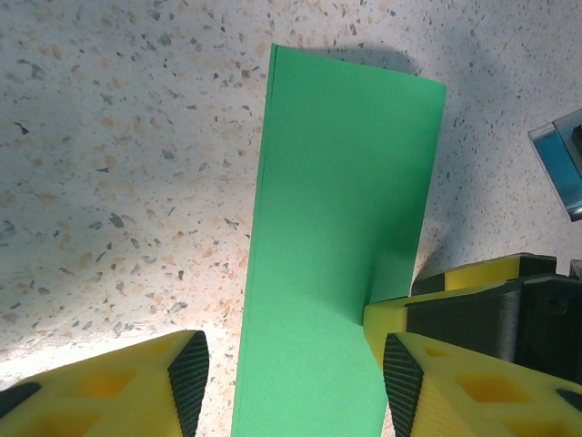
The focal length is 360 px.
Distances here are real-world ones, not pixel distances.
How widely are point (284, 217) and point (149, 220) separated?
54 mm

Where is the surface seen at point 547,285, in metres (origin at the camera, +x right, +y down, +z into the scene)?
(0.082, 0.021, 0.112)

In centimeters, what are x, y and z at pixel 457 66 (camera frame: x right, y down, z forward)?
(9.8, -8.9, 20.6)

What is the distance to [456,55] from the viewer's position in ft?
0.666

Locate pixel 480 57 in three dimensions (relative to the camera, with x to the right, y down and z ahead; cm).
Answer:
(11.8, -10.0, 21.8)

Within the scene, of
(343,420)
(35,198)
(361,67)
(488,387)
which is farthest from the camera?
(343,420)

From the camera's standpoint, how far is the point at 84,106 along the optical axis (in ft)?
0.327

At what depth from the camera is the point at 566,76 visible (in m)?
0.307

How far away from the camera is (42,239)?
0.099 metres

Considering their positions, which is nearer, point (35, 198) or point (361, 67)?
point (35, 198)

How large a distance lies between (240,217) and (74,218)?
0.183ft

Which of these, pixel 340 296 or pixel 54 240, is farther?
pixel 340 296

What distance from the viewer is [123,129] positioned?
0.350ft

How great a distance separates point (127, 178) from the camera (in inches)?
4.33

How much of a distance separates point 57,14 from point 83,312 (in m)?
0.085

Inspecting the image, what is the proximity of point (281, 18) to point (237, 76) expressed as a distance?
0.029m

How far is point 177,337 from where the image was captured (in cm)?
8.3

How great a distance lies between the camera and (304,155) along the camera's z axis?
147mm

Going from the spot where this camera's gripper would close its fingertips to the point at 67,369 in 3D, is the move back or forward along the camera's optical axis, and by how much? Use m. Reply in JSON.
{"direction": "back", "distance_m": 0.025}

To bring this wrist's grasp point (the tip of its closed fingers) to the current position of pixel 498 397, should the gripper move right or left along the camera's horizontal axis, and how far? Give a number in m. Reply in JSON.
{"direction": "right", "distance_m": 0.039}

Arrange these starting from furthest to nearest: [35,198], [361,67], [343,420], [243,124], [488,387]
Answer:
[343,420]
[361,67]
[243,124]
[35,198]
[488,387]

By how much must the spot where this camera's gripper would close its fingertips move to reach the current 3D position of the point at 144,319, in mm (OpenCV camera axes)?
(-52, 1, 28)

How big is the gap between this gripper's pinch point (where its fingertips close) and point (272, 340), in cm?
6.6

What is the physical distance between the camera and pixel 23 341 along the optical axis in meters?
0.101

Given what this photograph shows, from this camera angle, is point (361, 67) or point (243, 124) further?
point (361, 67)

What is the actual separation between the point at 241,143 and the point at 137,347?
7.9 cm

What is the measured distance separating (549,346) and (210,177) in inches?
5.00
